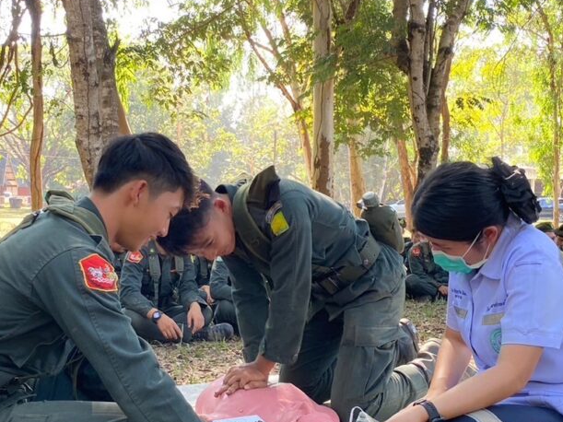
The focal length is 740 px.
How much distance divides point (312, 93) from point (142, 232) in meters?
9.47

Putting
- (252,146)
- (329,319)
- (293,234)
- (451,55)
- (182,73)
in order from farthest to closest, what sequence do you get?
(252,146)
(182,73)
(451,55)
(329,319)
(293,234)

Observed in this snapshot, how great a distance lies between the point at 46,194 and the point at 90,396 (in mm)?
795

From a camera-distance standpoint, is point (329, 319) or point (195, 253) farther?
point (329, 319)

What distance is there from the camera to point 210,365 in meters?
5.50

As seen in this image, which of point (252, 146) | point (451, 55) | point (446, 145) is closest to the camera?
point (451, 55)

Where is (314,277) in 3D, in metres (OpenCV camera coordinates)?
(0.16, 0.33, 3.60)

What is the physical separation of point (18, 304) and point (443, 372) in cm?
145

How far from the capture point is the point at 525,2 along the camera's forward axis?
8312 millimetres

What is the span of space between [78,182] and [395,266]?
54341 mm

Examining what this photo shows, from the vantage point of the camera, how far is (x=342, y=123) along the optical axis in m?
12.1

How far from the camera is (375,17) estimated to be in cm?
873

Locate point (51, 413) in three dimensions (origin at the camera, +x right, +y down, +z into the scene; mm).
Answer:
(-700, 615, 2200)

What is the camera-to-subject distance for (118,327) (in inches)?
81.3

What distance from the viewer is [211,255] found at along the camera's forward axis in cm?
318

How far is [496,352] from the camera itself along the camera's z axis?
2393 millimetres

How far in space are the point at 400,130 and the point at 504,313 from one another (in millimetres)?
9535

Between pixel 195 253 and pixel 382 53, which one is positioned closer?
pixel 195 253

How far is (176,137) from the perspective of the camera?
3918cm

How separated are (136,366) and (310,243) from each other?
127 cm

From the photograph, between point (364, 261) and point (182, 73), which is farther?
point (182, 73)

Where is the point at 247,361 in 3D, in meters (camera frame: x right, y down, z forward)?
(-0.18, 0.77, 3.77)

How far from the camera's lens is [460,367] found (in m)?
2.65
